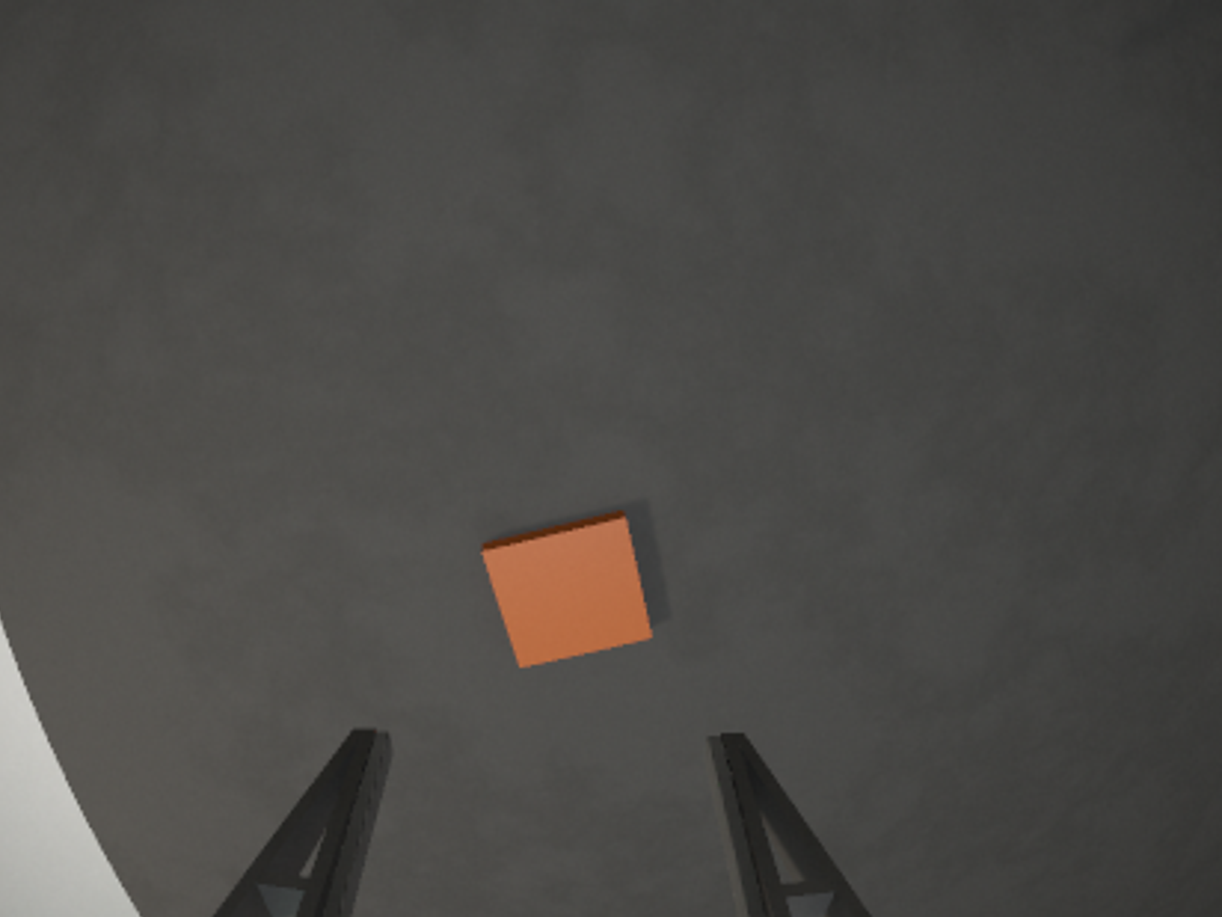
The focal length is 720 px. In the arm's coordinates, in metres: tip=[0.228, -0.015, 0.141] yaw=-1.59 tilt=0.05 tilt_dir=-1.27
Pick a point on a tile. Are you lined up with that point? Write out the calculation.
Tile: pixel (567, 589)
Going straight down, the gripper lands at: (533, 406)
Error right in the image ~ 0.012 m
Error up in the image ~ -0.069 m
Image right, in the arm's axes = (cos(yaw), sin(yaw)) = (cos(-1.59), sin(-1.59)) = (-0.019, -1.000)
Image up, in the arm's axes = (-sin(yaw), cos(yaw)) = (1.000, -0.019)
Move = error right * image right + error up * image up = 0.012 * (-0.019, -1.000) + (-0.069) * (1.000, -0.019) = (-0.069, -0.011) m
New position = tip + move = (0.228, -0.015) + (-0.069, -0.011) = (0.159, -0.026) m
Length of the move = sqrt((-0.069)**2 + (-0.011)**2) = 0.070 m
Lined up (within 0.02 m)? 0.070 >= 0.02, so no
